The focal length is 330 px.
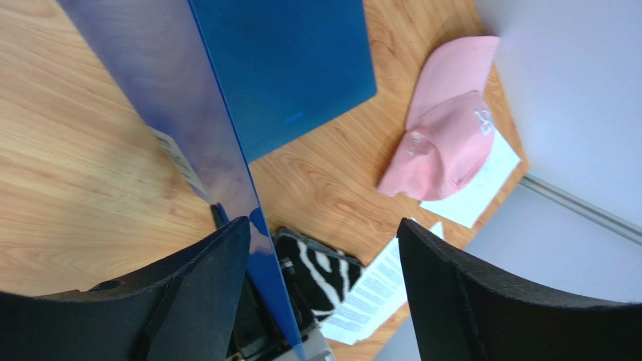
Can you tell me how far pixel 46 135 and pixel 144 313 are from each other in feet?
0.942

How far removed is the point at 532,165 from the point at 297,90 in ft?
2.364

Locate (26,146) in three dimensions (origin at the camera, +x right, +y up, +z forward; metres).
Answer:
(-0.241, 0.030, 0.260)

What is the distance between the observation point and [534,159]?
77.6cm

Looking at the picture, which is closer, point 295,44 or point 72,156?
point 72,156

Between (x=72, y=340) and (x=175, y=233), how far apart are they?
35.6cm

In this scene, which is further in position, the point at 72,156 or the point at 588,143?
the point at 588,143

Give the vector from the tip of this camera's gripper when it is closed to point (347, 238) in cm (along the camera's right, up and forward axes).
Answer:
(3.9, -7.8, 42.0)

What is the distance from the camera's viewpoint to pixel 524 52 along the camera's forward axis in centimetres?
46.7

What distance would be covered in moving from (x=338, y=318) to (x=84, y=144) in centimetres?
57.4

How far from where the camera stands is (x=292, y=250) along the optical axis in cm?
46.2

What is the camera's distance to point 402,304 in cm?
84.9

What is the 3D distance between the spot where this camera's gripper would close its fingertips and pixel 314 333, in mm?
153

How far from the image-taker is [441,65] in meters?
0.448

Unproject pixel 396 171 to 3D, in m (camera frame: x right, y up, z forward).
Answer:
(0.109, 0.018, 0.496)

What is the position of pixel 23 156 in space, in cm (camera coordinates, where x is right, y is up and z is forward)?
(-24.6, 2.2, 26.2)

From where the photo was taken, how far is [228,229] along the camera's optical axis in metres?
0.120

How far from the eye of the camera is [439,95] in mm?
465

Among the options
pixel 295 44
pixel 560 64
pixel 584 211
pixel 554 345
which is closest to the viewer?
pixel 554 345

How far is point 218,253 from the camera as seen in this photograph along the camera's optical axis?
102 mm

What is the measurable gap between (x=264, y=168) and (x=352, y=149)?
0.137 metres

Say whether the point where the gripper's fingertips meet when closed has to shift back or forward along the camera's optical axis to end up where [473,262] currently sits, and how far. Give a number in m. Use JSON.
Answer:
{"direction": "back", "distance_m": 0.058}

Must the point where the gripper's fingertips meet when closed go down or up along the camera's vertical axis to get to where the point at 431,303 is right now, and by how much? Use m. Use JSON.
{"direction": "down", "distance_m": 0.018}

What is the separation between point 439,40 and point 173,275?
1.561 ft

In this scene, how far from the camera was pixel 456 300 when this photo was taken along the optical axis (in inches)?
3.21

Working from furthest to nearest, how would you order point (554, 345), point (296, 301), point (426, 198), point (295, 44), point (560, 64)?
point (426, 198), point (560, 64), point (295, 44), point (296, 301), point (554, 345)

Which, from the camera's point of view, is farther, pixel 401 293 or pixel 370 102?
pixel 401 293
